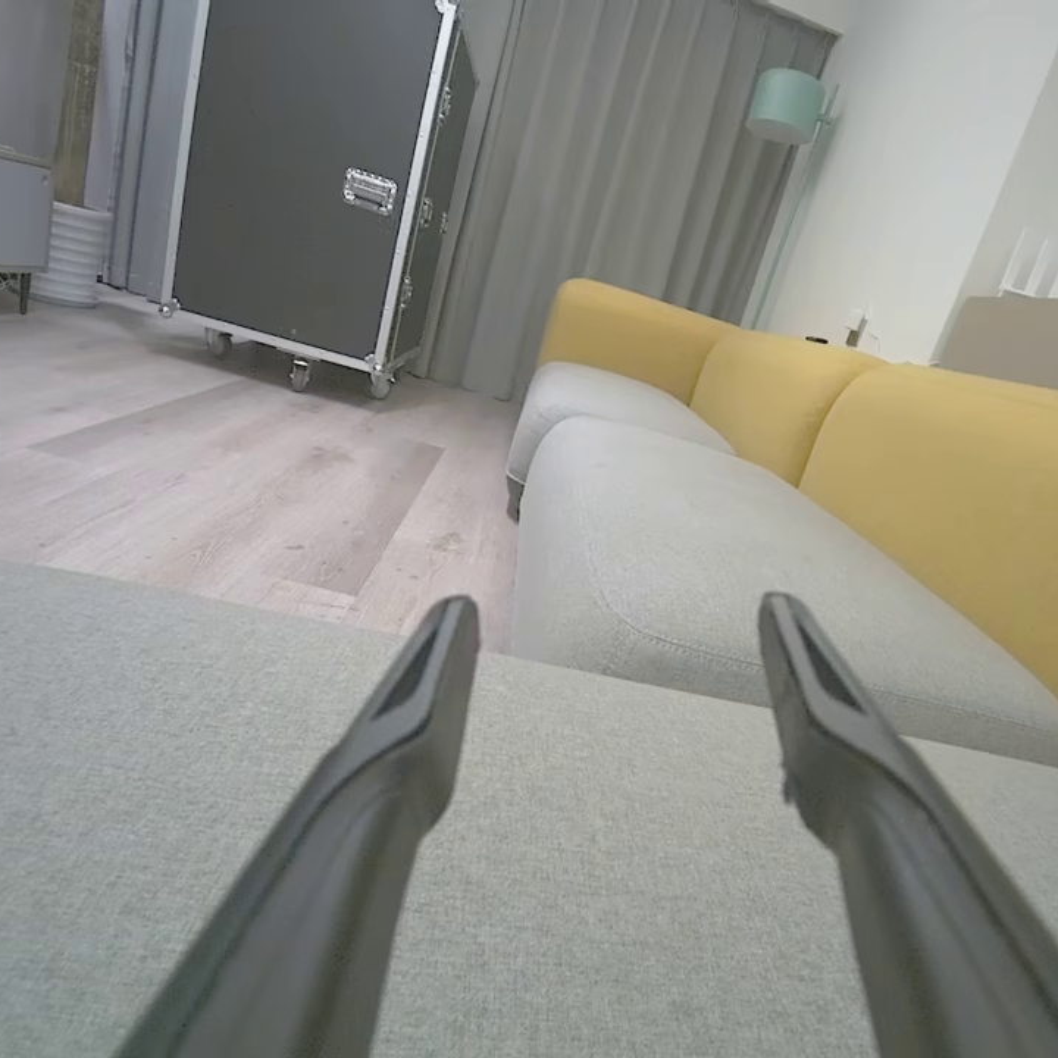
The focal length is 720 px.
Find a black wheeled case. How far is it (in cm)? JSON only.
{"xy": [321, 178], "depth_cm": 221.6}
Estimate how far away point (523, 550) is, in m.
1.161
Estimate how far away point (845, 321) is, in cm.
242.2
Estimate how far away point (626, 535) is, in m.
0.818
